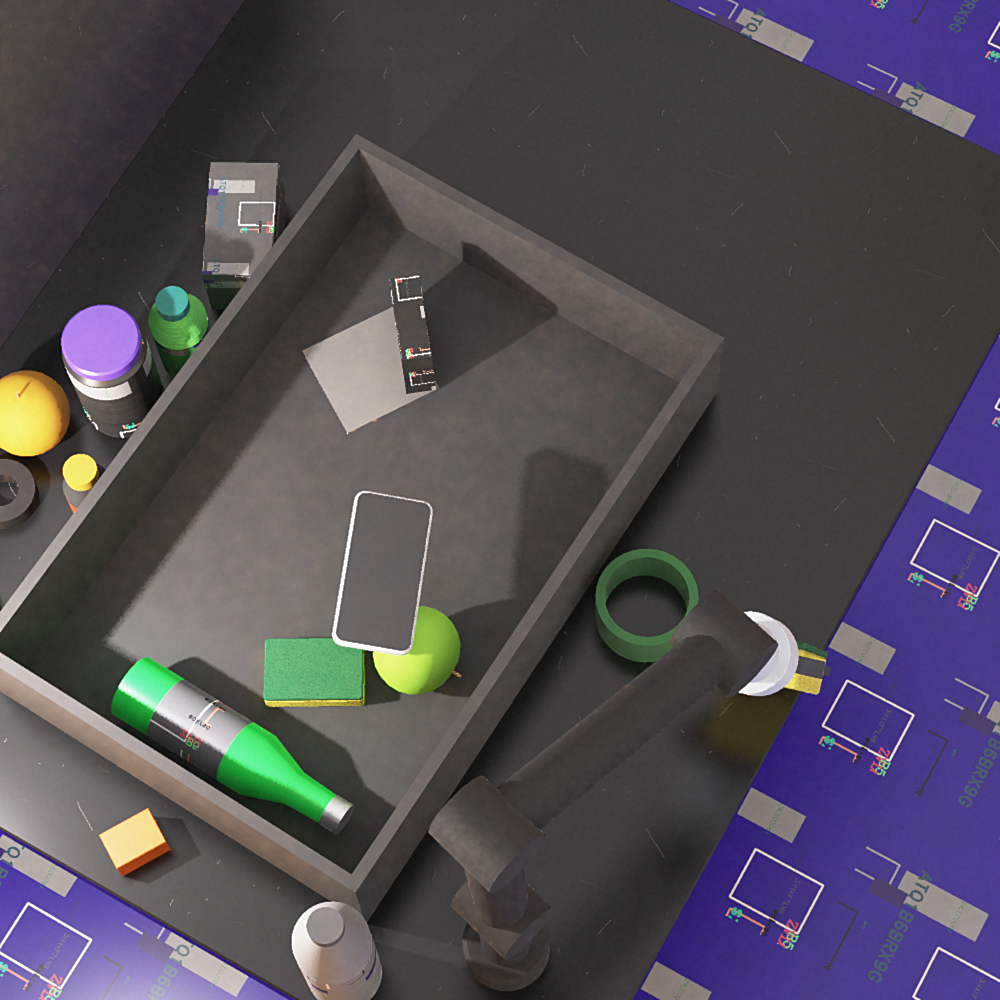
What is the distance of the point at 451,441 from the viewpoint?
238.2 centimetres

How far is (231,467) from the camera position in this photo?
7.802ft

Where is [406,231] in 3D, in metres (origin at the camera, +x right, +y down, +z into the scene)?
(-0.091, -0.261, 2.466)

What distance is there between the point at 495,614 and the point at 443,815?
1.766ft

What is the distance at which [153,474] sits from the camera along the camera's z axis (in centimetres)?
233.2

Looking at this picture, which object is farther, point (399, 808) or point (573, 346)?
point (573, 346)

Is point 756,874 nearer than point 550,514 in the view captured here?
No

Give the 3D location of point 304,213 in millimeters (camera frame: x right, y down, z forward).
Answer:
(-181, -265, 2344)

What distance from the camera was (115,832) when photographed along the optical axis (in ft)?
7.29

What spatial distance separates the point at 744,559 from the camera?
7.660 feet

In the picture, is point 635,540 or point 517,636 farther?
point 635,540

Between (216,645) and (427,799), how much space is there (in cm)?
27.1

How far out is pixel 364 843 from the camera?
7.354 ft

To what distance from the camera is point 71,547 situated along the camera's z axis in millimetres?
2245

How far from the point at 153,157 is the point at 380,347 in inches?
12.32

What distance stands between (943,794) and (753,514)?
0.83m

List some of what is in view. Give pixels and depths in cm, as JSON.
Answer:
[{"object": "sponge", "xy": [313, 673], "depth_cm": 227.6}, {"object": "tile", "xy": [363, 371], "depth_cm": 240.7}]

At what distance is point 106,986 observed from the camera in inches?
117.43
